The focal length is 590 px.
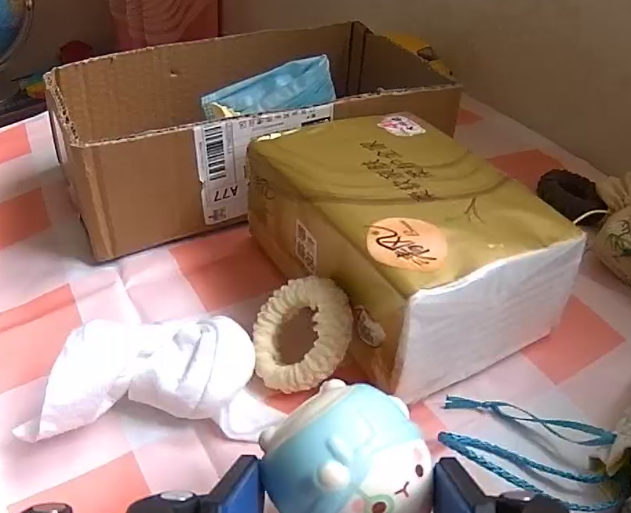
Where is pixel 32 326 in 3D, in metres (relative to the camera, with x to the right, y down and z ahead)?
(-0.137, 0.030, 0.259)

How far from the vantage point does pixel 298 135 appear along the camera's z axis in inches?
10.99

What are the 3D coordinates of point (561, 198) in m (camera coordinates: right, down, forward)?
(0.149, -0.039, 0.335)

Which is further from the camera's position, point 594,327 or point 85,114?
point 85,114

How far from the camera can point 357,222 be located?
0.220 metres

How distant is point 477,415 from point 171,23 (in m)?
0.817

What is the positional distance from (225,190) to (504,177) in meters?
0.139

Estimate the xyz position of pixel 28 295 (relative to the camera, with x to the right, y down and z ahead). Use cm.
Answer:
(-14.8, 1.6, 27.7)

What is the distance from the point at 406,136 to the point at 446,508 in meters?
0.195

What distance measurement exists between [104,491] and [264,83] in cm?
25.8

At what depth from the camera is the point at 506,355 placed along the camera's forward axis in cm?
24.2

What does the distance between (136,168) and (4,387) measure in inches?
4.64

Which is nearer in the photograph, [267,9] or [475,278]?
[475,278]

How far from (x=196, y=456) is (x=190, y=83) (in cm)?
27.4

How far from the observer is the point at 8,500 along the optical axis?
185 millimetres

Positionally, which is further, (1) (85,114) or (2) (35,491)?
(1) (85,114)

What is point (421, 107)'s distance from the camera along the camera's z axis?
32.8 centimetres

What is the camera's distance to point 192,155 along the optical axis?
280 mm

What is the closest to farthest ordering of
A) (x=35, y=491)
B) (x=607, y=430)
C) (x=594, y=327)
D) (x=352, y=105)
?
(x=35, y=491), (x=607, y=430), (x=594, y=327), (x=352, y=105)

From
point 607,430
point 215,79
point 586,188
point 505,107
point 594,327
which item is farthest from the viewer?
point 505,107

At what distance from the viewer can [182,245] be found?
30.6 centimetres

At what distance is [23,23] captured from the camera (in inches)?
36.85

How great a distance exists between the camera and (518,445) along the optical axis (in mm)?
209
